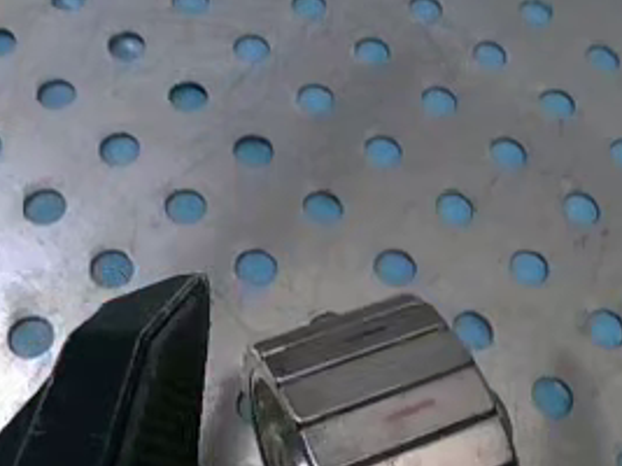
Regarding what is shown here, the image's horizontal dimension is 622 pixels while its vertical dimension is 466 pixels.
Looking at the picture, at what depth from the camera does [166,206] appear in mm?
142

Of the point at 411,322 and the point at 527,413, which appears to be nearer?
the point at 411,322

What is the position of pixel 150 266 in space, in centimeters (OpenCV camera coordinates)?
(-2.3, 0.5, 13.6)

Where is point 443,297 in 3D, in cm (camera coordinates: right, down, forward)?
(2.0, 1.0, 13.9)

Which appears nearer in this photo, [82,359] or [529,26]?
[82,359]

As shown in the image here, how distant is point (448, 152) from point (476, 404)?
0.204 feet

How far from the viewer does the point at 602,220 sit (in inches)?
5.87

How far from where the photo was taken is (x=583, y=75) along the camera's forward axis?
0.164 metres

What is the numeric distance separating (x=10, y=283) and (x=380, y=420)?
0.206 ft

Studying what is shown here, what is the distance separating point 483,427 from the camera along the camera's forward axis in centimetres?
9.7

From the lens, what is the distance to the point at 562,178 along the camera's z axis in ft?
0.499

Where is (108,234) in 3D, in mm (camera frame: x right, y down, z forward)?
(-30, 0, 138)

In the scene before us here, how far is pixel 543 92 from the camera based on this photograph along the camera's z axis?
0.528 ft

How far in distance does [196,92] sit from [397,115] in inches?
1.33

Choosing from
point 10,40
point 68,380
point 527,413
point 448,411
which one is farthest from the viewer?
point 10,40

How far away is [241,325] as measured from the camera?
0.133 meters

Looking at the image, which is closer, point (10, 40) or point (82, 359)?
point (82, 359)

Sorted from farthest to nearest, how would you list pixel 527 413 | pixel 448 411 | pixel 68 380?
pixel 527 413 → pixel 448 411 → pixel 68 380

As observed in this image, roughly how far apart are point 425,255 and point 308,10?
52 mm

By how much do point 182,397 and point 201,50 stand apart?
0.076 metres

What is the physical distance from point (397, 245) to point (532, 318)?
0.023 m

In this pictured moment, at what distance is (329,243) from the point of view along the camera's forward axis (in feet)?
0.463

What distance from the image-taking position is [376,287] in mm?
138
